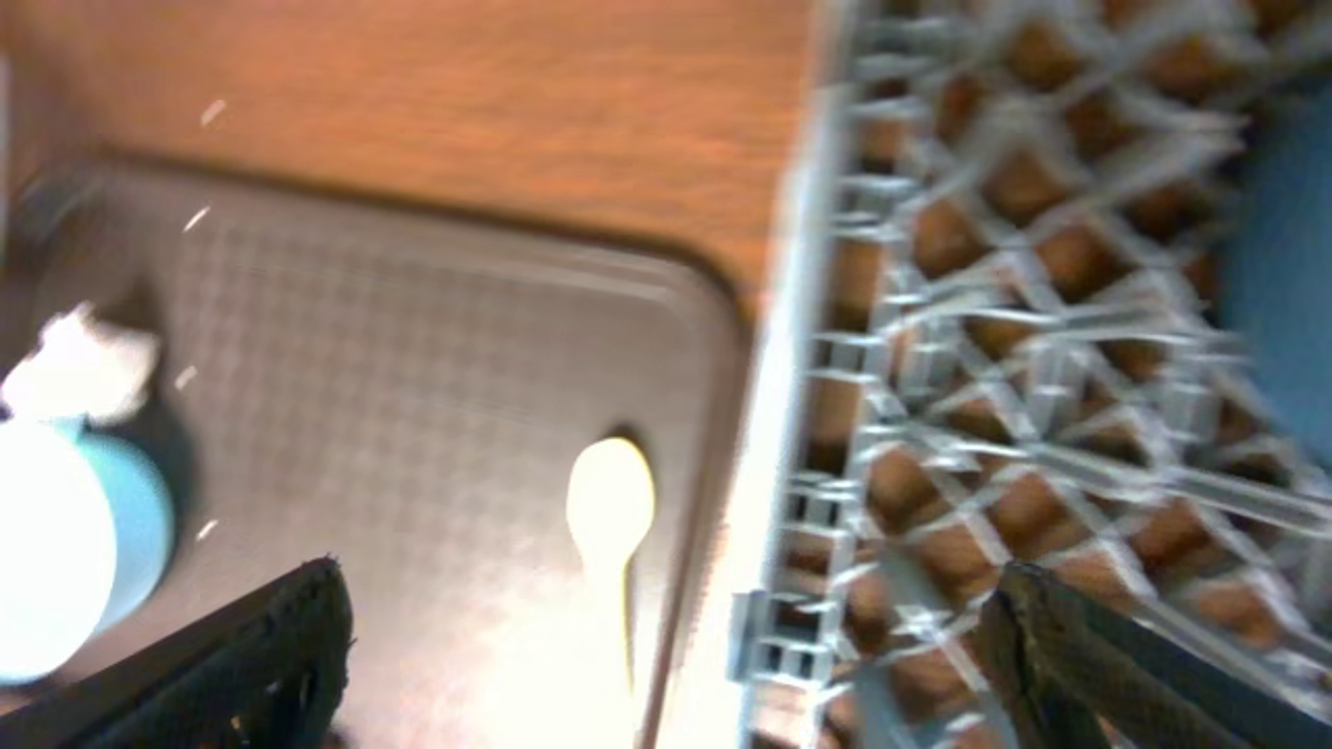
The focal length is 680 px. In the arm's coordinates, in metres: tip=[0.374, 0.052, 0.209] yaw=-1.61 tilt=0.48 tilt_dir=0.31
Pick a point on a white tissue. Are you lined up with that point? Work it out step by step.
White tissue: pixel (80, 377)
Going straight down, the gripper lands at: (743, 459)
Error right in the image: about -0.324 m
Error up in the image: about 0.034 m
Image right, in the arm's axes = (cos(yaw), sin(yaw)) = (cos(-1.61), sin(-1.61)) = (-0.039, -0.999)
Image up, in the arm's axes = (-sin(yaw), cos(yaw)) = (0.999, -0.039)
Move = error right * image right + error up * image up = -0.324 * (-0.039, -0.999) + 0.034 * (0.999, -0.039) = (0.047, 0.322) m
Goal = tip + move = (0.374, 0.052) + (0.047, 0.322) = (0.421, 0.374) m
Distance to move = sqrt(0.047^2 + 0.322^2) = 0.325 m
Lined up (within 0.02 m)? 0.325 >= 0.02, so no
